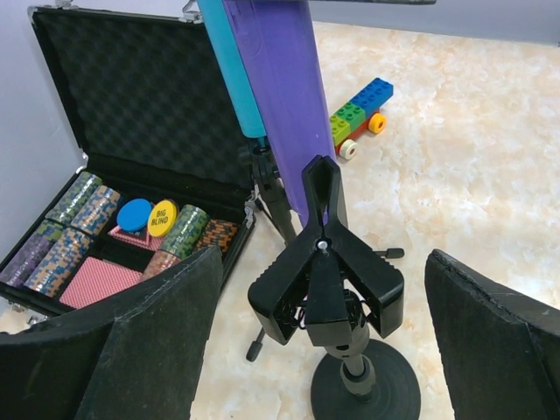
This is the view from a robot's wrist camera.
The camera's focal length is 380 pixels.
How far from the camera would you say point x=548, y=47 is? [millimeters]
~575 millimeters

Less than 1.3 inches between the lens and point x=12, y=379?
no

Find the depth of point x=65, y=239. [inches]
~20 inches

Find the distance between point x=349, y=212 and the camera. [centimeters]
~50 centimeters

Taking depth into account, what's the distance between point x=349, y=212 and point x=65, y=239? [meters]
~0.37 meters

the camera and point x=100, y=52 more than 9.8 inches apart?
yes

